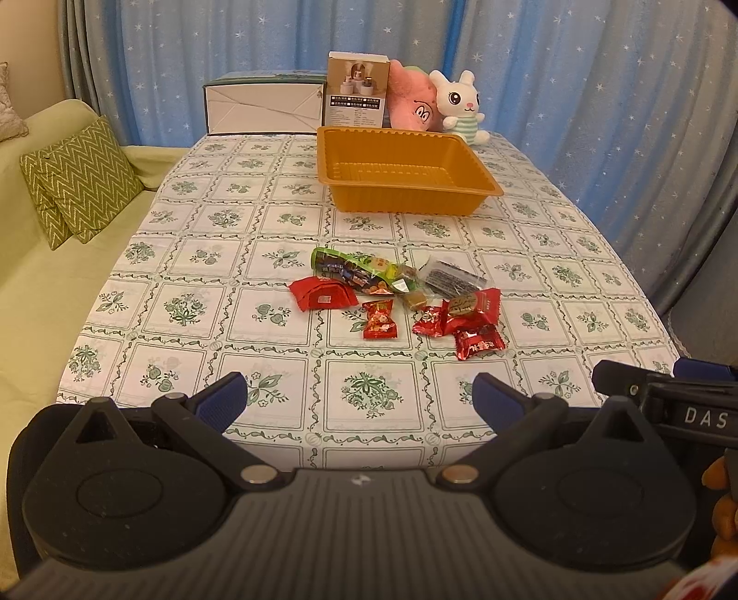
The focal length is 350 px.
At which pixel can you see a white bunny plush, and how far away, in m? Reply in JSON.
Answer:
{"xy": [459, 109], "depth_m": 0.675}

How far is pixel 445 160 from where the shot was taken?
2.022 ft

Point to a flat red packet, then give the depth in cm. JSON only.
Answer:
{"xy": [323, 296], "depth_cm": 35.6}

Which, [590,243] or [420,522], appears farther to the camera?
[590,243]

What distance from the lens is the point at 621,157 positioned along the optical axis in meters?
0.858

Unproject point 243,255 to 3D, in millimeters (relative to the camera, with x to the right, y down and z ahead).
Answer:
(-146, -45, 413)

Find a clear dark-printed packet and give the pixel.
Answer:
[452,277]

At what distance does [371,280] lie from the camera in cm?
37.1

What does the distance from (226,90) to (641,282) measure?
61.12 inches

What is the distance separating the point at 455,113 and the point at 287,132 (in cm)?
38.3

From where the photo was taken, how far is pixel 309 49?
2.900 ft

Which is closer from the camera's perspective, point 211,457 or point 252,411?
point 211,457

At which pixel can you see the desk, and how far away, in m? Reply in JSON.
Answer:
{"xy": [258, 323], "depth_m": 0.343}

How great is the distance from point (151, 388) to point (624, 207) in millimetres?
1446

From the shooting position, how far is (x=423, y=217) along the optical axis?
0.511m

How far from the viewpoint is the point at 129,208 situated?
1.043 metres

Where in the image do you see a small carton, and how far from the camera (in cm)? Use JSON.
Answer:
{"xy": [358, 95], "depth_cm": 67.3}

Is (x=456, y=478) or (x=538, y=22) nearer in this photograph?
(x=456, y=478)

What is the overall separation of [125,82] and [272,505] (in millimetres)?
1585

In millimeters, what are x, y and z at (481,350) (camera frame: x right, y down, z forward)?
(123, 59, 332)

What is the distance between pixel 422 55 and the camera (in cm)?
76.6

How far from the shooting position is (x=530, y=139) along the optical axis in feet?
3.056

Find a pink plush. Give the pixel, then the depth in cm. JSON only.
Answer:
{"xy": [411, 104], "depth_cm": 69.9}
